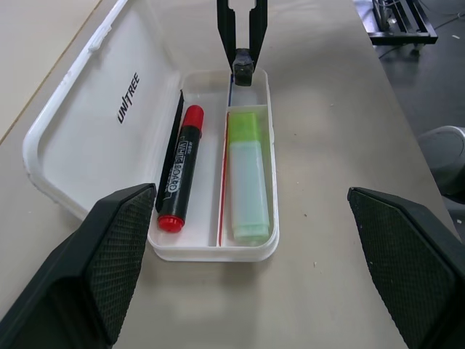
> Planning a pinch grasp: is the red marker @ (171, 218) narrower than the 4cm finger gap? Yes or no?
yes
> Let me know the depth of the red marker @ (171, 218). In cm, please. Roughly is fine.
19
